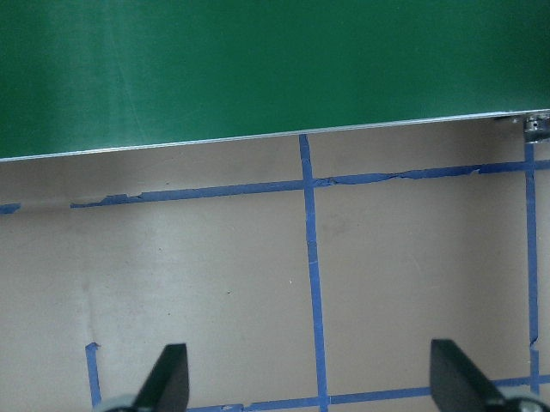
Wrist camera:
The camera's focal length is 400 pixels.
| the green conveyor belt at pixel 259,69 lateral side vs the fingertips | Left. |
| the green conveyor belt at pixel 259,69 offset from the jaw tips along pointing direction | 0.203 m. |
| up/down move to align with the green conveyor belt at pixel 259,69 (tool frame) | Up 0.154 m. |
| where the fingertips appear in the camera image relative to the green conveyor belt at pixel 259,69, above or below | Below. |
